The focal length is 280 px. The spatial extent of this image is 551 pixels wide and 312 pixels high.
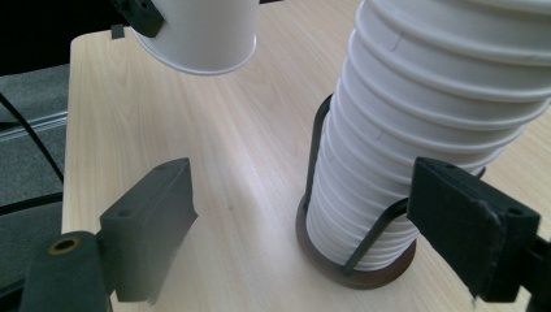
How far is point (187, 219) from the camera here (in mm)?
90

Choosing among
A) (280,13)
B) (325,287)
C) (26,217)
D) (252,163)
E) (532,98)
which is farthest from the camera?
(280,13)

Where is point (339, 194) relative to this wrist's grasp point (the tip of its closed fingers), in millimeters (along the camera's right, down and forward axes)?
(31, 17, 60)

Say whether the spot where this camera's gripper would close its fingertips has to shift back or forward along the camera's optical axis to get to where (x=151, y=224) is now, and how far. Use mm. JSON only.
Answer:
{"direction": "back", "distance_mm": 45}

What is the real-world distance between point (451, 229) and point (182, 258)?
0.724ft

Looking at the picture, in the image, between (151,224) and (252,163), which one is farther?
(252,163)

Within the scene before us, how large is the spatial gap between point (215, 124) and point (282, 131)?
83 mm

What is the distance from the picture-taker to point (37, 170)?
109.9cm

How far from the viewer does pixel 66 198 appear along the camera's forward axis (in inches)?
11.01

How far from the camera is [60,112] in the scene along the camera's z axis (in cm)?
127.7

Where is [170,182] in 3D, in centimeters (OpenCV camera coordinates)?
(-2.9, 0.8, 7.9)

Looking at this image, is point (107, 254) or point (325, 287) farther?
point (325, 287)

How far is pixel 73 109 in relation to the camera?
363mm

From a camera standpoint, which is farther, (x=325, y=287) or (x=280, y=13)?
(x=280, y=13)

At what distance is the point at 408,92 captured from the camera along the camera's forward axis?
0.108 m

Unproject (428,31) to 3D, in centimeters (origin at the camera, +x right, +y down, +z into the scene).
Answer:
(5.0, -4.0, 9.1)

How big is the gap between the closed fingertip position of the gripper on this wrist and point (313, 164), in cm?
10.5

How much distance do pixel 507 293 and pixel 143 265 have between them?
0.087m

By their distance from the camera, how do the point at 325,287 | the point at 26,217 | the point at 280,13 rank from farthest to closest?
the point at 280,13 > the point at 26,217 > the point at 325,287

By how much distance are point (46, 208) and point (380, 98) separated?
429 millimetres

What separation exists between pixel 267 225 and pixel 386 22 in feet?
0.668

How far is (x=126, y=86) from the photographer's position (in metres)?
0.392

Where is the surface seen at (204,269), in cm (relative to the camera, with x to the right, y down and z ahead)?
(-5.9, 9.7, 23.8)

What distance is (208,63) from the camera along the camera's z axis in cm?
19.0

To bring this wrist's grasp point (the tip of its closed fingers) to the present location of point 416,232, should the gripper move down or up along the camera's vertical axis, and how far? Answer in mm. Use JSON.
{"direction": "down", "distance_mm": 44}

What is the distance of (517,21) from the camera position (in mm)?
80

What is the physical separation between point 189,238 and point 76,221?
0.110 m
